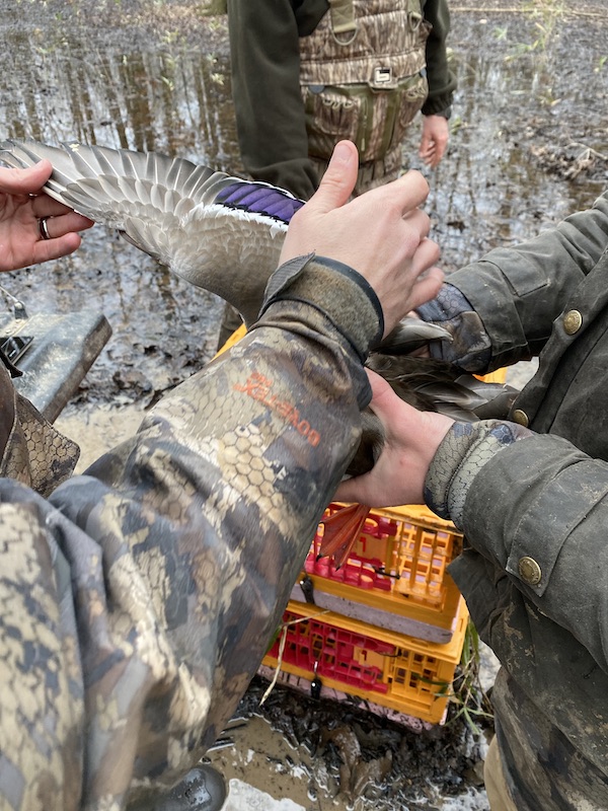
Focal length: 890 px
> Could you estimate how far the sleeve cuff @ (331,297) is from the camera? Round it. Say it as you would aloud.
sixty-nine centimetres
